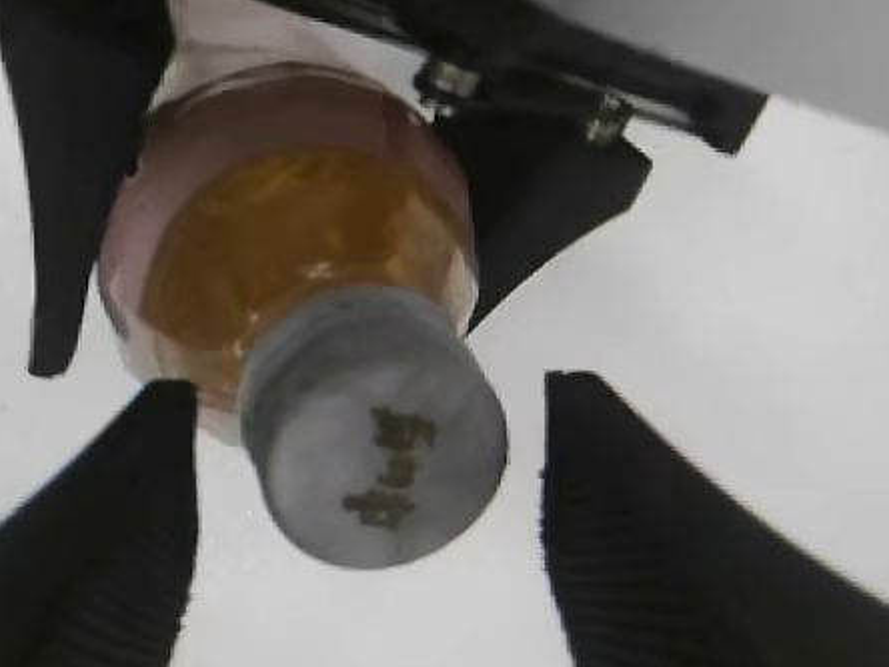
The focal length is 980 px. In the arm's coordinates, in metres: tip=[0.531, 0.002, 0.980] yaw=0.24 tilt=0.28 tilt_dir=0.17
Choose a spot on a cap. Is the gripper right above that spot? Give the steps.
Cap: pixel (373, 449)
Where the gripper would land: (377, 455)
Offset right in the image ≈ -0.005 m
Offset up in the image ≈ 0.010 m
Image right, in the arm's axes = (cos(yaw), sin(yaw)) = (cos(0.24), sin(0.24)) = (0.971, 0.238)
Image up, in the arm's axes = (-sin(yaw), cos(yaw)) = (-0.238, 0.971)
Move = offset right * image right + offset up * image up = -0.005 * (0.971, 0.238) + 0.010 * (-0.238, 0.971) = (-0.007, 0.009) m
Target = tip + move = (0.531, 0.002) + (-0.007, 0.009) = (0.524, 0.011) m
Distance to move = sqrt((-0.007)^2 + 0.009^2) = 0.011 m
Lined up (within 0.02 m)? 0.011 < 0.02, so yes
